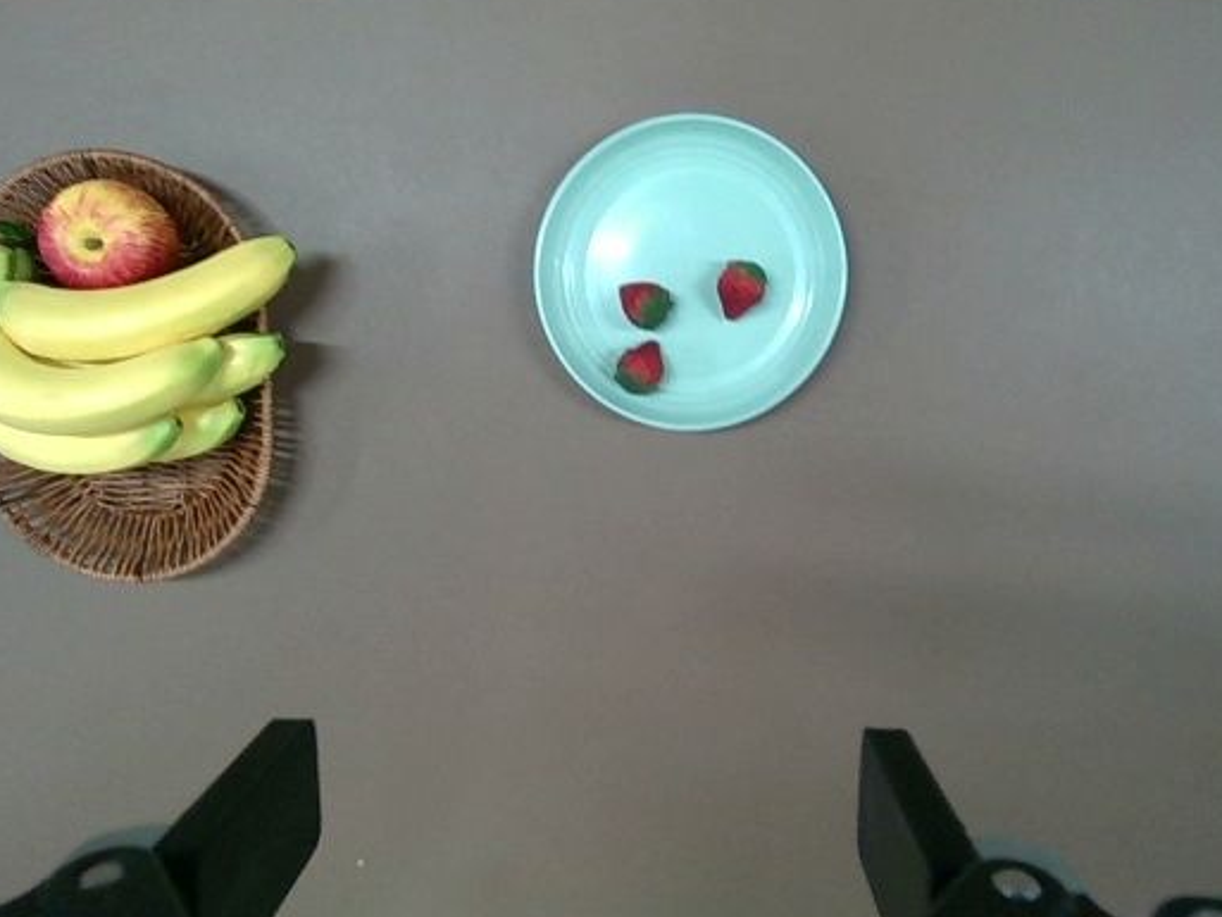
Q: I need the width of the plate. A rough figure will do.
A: ~0.20 m.
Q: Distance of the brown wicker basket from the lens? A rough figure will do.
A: ~0.62 m.
